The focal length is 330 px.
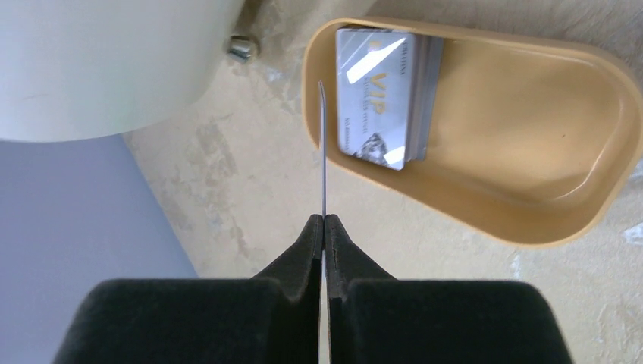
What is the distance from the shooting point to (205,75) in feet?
0.880

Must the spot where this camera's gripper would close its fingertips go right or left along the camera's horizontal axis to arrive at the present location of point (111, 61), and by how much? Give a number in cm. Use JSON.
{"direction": "left", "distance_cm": 11.7}

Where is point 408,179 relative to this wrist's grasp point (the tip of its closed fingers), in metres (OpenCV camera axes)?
(0.057, -0.021, 0.078)

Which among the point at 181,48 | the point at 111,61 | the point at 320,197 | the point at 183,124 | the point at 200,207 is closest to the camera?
the point at 111,61

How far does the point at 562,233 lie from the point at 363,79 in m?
0.142

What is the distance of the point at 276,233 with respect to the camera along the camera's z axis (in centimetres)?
42.9

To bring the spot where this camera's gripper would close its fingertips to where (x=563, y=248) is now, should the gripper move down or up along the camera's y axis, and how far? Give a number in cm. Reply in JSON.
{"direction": "down", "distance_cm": 2.3}

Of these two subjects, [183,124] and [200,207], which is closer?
[183,124]

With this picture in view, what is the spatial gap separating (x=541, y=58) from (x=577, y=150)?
53 millimetres

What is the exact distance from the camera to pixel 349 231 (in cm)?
33.2

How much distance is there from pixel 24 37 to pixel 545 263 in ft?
1.010

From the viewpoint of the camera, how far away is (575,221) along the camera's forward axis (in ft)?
0.548

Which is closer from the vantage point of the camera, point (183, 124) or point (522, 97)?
point (522, 97)

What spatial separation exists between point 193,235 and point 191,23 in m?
0.520

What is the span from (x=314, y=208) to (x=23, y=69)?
0.252m

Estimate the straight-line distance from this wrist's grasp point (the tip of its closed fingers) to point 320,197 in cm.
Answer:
19.3

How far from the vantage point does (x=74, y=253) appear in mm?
652

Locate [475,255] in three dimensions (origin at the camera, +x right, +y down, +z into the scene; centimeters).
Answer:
(11.2, 5.2, 24.8)

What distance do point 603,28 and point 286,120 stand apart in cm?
24.5

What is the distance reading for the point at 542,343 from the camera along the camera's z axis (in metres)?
0.030

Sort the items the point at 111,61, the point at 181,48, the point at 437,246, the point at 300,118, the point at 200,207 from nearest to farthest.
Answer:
the point at 111,61 < the point at 181,48 < the point at 437,246 < the point at 300,118 < the point at 200,207

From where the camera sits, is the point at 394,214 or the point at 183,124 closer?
the point at 394,214

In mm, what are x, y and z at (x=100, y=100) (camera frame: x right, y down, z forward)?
(-142, -54, 203)

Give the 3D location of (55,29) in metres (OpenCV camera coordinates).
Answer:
(-0.122, -0.071, 0.146)

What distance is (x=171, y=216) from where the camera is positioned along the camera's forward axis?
0.689 metres

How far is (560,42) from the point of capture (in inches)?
5.89

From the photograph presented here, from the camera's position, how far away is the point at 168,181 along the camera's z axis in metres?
0.621
